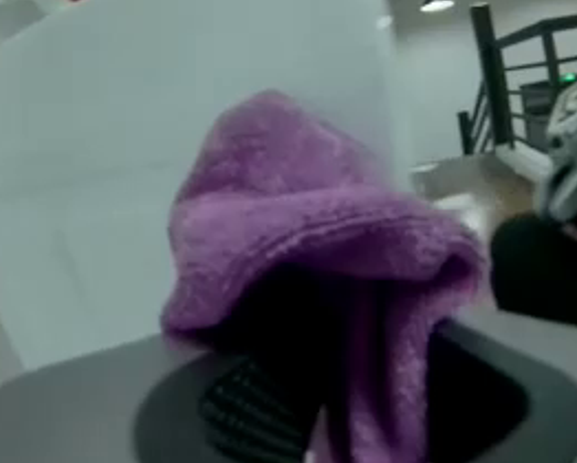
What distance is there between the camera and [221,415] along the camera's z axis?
76mm

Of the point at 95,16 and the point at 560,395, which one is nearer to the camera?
the point at 560,395

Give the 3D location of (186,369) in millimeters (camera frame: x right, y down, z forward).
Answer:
(-24, 33, 79)

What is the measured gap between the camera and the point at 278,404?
0.101 metres

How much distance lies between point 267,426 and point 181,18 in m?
0.124

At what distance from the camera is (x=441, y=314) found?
8.7 centimetres

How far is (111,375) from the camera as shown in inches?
2.92

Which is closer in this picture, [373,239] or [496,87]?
[373,239]

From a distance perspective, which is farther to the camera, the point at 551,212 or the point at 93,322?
the point at 551,212

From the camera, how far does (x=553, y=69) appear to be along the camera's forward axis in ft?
3.877

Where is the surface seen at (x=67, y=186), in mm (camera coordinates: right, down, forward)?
(-90, -14, 125)

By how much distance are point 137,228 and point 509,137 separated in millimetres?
2776

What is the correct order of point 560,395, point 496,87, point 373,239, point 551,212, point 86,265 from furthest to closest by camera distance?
1. point 496,87
2. point 551,212
3. point 86,265
4. point 373,239
5. point 560,395

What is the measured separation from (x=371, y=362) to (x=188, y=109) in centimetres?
9.7

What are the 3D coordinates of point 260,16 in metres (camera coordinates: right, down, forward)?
(-0.010, -0.062, 0.083)

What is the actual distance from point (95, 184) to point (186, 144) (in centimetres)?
4.5

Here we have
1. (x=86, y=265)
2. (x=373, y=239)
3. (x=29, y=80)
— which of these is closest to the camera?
(x=373, y=239)

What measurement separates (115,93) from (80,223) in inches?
2.29

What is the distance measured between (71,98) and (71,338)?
0.128 meters

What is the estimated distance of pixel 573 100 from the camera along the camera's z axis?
28.4 centimetres

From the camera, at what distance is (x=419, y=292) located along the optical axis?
8.8 centimetres

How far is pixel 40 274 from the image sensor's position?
0.159m

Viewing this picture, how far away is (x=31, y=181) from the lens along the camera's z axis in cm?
13.1
